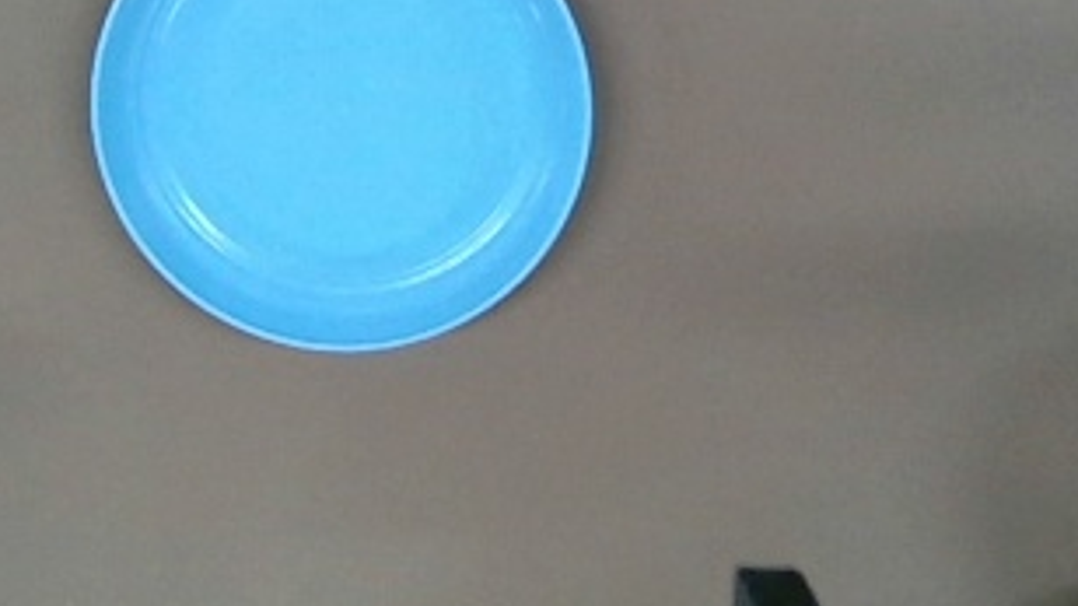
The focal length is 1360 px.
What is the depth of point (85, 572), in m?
0.613
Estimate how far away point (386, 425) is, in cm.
59.4
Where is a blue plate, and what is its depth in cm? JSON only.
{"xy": [337, 68], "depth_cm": 55.3}
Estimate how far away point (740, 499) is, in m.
0.599
